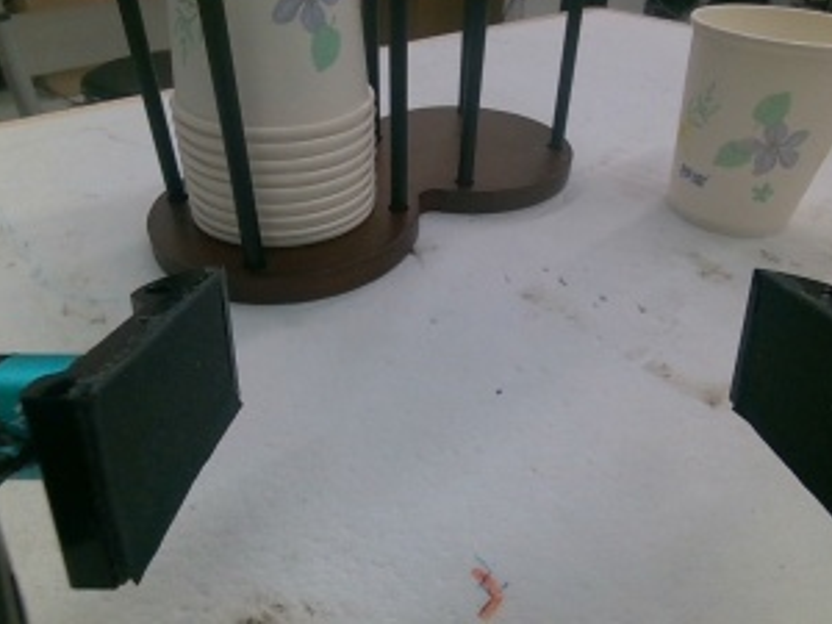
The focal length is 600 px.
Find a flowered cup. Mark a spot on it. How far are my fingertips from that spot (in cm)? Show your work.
Where the fingertips would meet: pixel (481, 331), depth ≈ 11.4 cm
Flowered cup: pixel (783, 62), depth ≈ 21.5 cm
Ahead = object depth − fingertip depth = 21.5 − 11.4 = 10.1 cm
Right of the fingertips ≈ 11.8 cm
Down from the fingertips ≈ -9.0 cm
Straight-line distance = √(ahead² + right² + down²) = √(10.1² + 11.8² + (-9.0)²) = 18.0 cm
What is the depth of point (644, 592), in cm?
13.0
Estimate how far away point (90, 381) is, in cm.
6.6
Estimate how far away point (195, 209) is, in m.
0.22
